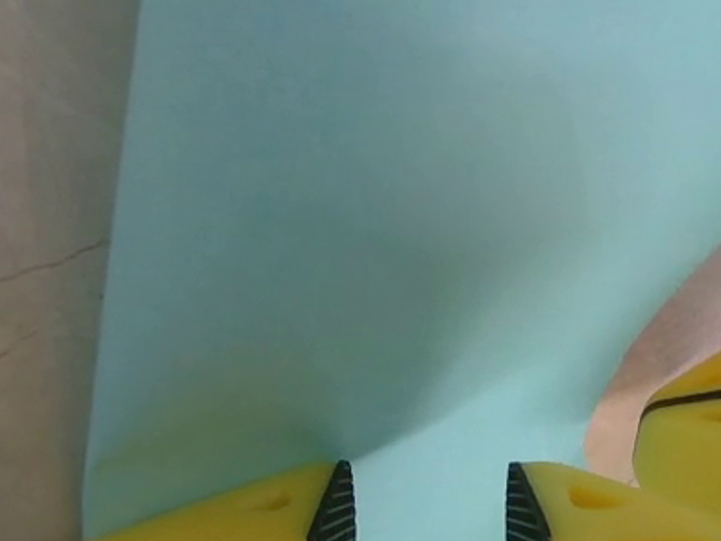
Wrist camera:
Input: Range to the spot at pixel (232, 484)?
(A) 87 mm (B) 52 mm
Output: A
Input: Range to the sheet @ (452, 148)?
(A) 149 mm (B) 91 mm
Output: B
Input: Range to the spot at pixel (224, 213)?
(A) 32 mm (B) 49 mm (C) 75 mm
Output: C
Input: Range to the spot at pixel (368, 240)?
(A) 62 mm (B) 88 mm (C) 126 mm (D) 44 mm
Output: B
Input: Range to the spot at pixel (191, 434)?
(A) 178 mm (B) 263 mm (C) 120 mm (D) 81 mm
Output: D
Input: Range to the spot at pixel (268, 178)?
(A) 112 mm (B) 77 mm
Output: B
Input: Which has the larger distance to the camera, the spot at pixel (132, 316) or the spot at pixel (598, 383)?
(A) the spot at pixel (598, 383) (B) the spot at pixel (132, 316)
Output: A
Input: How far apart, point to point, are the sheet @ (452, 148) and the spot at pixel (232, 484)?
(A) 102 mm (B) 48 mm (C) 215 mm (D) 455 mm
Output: B
